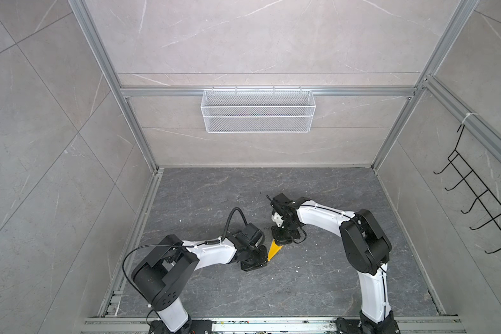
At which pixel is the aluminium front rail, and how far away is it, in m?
(129, 333), 0.761 m
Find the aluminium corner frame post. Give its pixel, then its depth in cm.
(157, 172), 124.9 cm
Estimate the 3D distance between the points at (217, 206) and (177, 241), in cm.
57.3
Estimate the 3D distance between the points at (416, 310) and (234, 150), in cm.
98.5
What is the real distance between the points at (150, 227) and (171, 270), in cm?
60.6
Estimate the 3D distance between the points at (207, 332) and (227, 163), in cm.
79.7
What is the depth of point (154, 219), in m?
1.032
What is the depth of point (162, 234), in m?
0.983
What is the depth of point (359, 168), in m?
1.250
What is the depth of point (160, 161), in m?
1.250
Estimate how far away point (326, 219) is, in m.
0.621
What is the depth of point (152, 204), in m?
1.091
